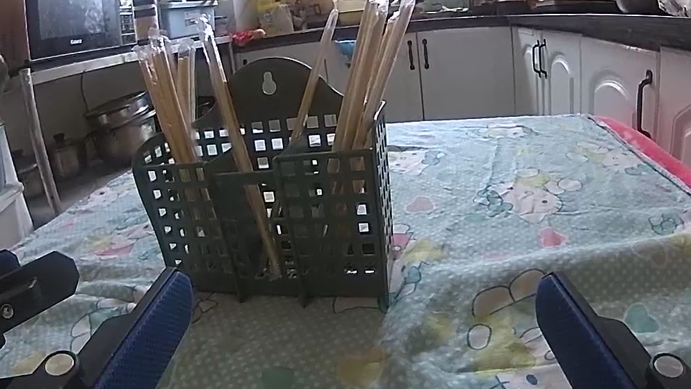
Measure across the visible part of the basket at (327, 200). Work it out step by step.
Physical size ≈ 17.5 cm
Edge pixels: (256, 294), (271, 58)
Apparent size = √((271 − 256)² + (294 − 58)²) = 236 px
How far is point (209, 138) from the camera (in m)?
0.34
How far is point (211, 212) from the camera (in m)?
0.28
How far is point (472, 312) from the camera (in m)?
0.25
